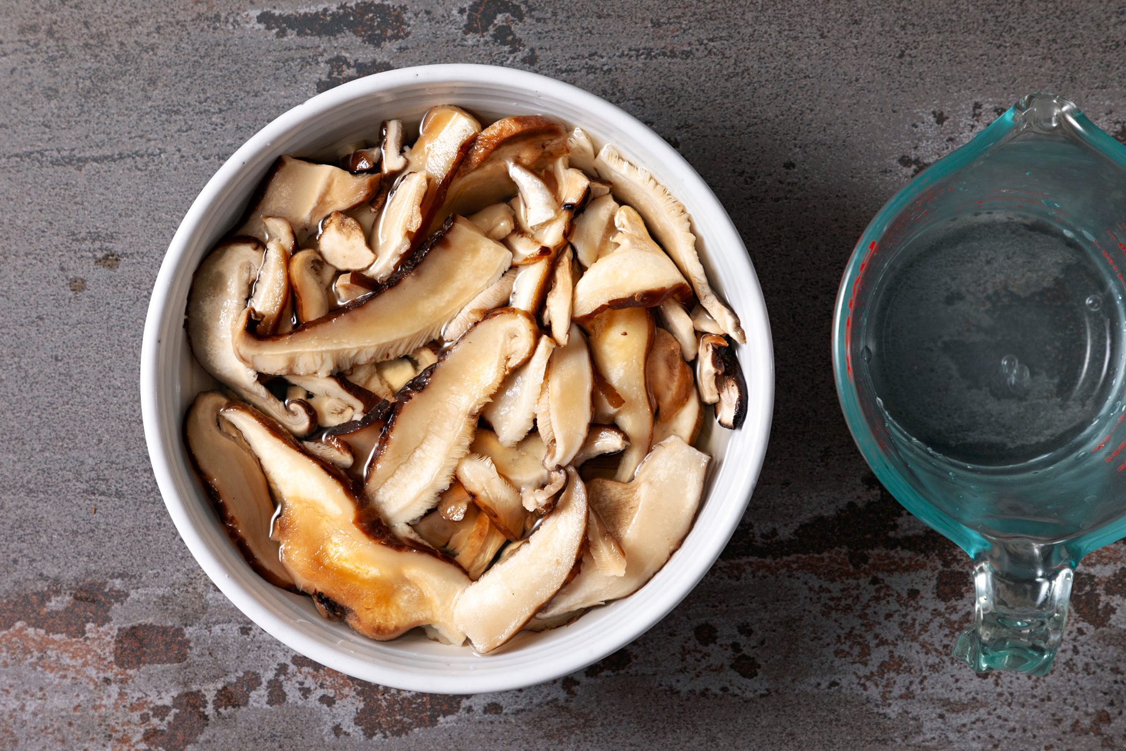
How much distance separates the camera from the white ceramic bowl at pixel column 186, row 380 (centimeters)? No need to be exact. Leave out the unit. 25
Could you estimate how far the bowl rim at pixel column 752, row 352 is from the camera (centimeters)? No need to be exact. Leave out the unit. 24
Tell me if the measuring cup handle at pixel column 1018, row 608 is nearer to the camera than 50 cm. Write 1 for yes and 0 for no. 1
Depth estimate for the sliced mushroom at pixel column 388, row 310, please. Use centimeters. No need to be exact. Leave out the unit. 24
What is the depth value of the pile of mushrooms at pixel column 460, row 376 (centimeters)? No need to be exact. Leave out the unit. 24
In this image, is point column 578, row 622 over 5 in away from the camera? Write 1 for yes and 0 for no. 1
